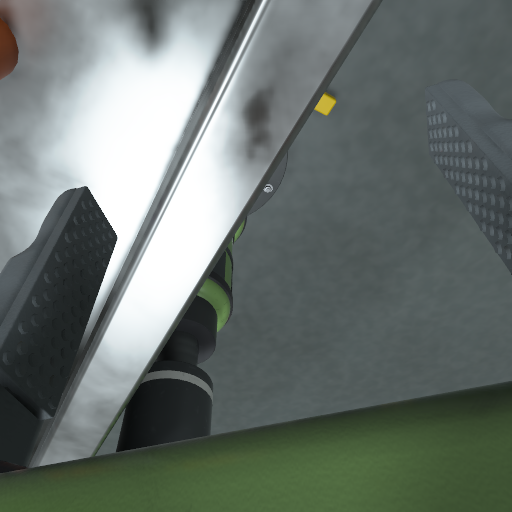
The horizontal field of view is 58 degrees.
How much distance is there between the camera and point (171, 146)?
0.750ft

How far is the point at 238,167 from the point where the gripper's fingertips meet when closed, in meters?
0.056

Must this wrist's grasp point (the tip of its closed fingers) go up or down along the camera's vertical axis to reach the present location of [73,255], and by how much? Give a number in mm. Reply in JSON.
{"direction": "down", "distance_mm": 27}

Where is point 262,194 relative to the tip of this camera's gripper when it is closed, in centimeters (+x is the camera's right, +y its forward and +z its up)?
(1.8, 109.6, 13.9)

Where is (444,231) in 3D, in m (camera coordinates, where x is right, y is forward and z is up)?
(0.569, 1.388, 0.074)

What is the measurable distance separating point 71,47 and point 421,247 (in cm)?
136.4

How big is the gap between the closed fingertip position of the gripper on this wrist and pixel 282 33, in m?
0.058

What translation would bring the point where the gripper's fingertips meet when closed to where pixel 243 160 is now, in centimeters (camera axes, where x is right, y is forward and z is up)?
(-0.5, 5.2, 1.4)

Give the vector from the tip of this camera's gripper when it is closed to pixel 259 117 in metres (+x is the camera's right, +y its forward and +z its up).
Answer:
(0.002, 0.040, 0.029)

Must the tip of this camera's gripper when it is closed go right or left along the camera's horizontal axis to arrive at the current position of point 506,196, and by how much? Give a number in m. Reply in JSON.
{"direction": "right", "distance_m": 0.050}

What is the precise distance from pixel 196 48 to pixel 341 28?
0.068 m

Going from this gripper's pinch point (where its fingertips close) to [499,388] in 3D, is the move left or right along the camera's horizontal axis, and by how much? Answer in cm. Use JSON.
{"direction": "right", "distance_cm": 2.5}

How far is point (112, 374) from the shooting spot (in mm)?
287

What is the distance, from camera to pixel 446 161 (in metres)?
0.124

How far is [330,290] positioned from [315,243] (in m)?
0.210

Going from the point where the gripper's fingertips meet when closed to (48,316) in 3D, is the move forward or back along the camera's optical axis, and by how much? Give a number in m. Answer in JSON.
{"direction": "back", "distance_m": 0.033}

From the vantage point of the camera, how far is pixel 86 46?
0.199 m

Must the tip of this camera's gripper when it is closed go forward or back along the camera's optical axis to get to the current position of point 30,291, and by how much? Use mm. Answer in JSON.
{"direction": "back", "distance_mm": 36}

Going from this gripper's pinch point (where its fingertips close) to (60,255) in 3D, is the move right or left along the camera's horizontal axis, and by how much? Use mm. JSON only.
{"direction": "left", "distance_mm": 52}

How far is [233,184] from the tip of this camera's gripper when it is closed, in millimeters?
60
